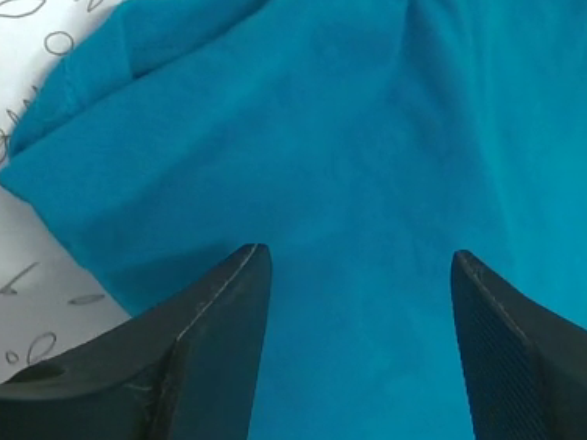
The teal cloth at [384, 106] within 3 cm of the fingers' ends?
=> No
